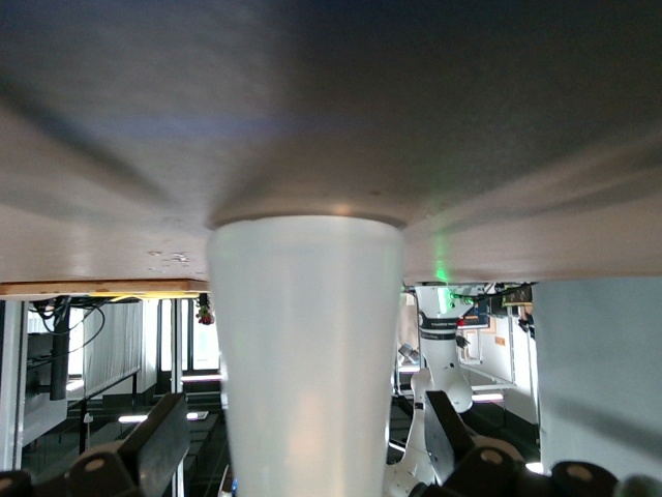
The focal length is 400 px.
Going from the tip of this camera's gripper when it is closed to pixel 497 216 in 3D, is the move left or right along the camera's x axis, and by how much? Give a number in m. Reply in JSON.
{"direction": "right", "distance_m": 0.061}

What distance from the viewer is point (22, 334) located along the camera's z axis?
677mm

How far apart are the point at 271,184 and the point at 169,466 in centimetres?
10.4

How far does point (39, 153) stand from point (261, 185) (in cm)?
3.8

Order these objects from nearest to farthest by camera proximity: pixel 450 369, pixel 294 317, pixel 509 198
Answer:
pixel 509 198 → pixel 294 317 → pixel 450 369

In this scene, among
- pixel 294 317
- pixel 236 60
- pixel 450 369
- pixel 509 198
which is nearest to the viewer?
pixel 236 60

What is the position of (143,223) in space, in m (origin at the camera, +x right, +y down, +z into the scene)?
(-0.059, -0.008, 0.124)

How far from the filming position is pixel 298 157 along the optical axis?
68 mm

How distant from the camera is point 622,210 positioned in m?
0.12

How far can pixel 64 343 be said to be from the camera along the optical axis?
3.888 ft

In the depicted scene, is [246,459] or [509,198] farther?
[246,459]

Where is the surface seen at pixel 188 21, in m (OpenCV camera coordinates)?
(-0.013, -0.021, 0.036)

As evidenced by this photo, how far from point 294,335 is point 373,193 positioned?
0.05m

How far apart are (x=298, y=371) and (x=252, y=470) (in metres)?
0.04

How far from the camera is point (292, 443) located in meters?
0.12

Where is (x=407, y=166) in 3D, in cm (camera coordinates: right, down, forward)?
(1.4, -1.5, 7.4)

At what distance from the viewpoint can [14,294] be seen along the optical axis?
52.0 cm

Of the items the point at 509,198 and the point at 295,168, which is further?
the point at 509,198

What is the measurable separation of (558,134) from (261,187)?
5.6cm

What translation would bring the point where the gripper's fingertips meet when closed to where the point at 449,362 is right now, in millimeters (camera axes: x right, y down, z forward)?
(373, 292, 1084)

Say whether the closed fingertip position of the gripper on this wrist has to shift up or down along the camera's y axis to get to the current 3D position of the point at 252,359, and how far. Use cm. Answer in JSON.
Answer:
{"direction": "up", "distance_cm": 2.6}

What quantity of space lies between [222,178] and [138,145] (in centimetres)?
1.9

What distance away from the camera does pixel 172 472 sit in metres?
0.13

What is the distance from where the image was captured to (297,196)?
3.72 inches

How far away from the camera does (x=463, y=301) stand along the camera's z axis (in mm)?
1254

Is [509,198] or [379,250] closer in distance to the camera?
[509,198]

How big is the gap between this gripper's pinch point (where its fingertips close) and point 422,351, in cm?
120.9
